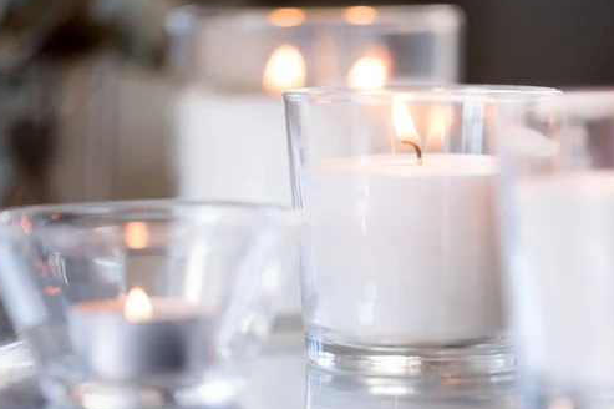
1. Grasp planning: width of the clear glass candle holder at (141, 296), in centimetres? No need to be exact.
7 cm
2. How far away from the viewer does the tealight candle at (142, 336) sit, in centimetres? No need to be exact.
49 cm
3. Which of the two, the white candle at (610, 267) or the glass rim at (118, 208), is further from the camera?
the glass rim
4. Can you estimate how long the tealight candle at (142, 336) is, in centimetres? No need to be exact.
4 cm
